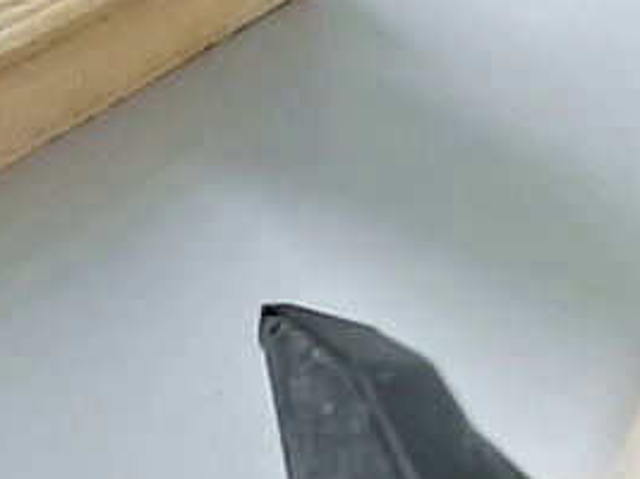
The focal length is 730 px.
point 298,233 depth value = 14.8 centimeters
sensor-to-point 351,415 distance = 7.3 centimeters
point 92,295 ↔ point 123,144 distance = 3.6 centimeters
